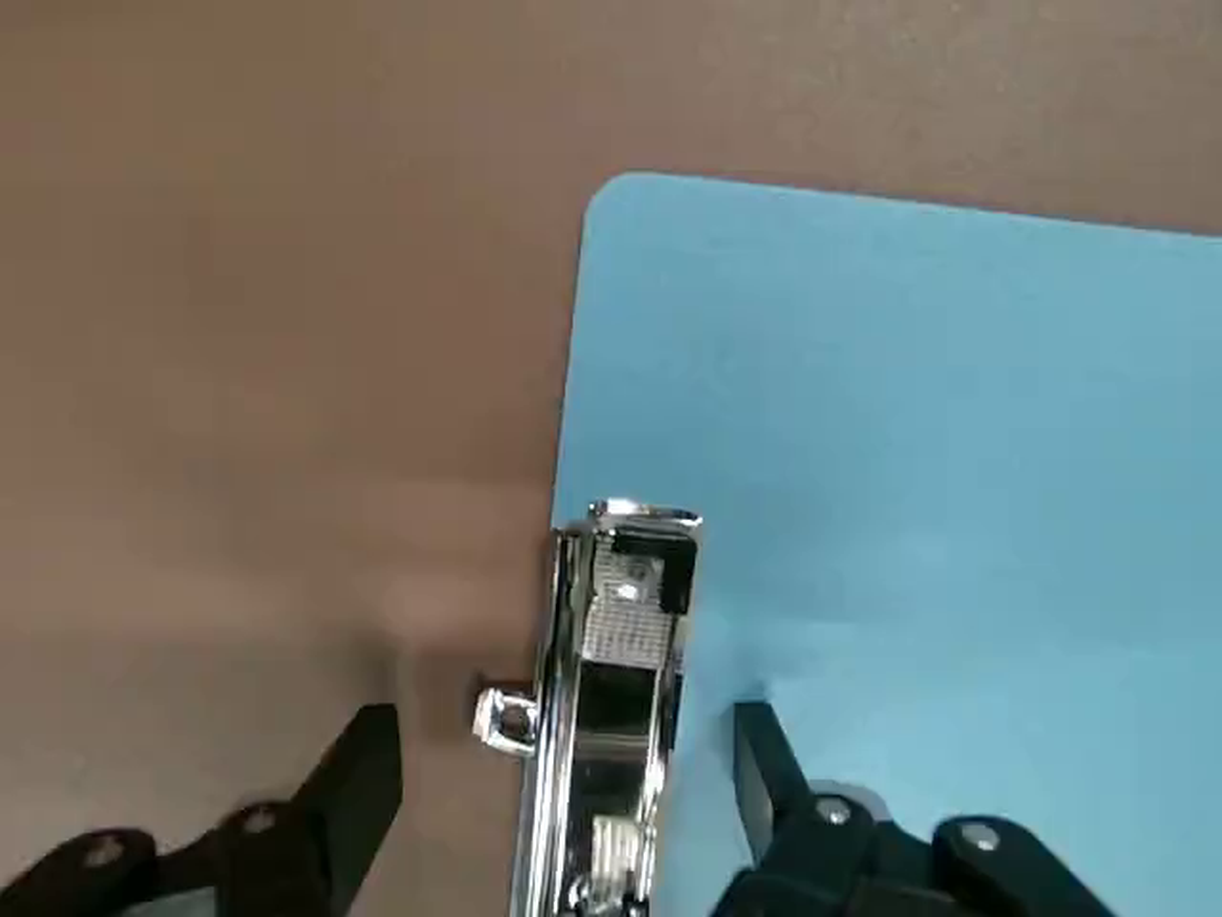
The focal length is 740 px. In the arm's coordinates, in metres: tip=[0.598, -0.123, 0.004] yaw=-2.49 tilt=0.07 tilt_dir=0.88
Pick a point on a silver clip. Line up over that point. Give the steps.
Silver clip: pixel (615, 677)
Spot straight below the gripper: (573, 720)
Offset right in the picture ≈ 0.009 m
Offset up in the picture ≈ 0.016 m
Picture right, in the arm's axes = (cos(yaw), sin(yaw)) = (cos(-2.49), sin(-2.49)) = (-0.795, -0.606)
Picture up, in the arm's axes = (-sin(yaw), cos(yaw)) = (0.606, -0.795)
Move = offset right · picture right + offset up · picture up = 0.009 · (-0.795, -0.606) + 0.016 · (0.606, -0.795) = (0.003, -0.018) m
Goal = tip + move = (0.598, -0.123) + (0.003, -0.018) = (0.601, -0.141) m
Length of the move = √(0.003² + (-0.018)²) = 0.018 m
Lined up before moving (within 0.02 m)? 0.018 < 0.02, so yes
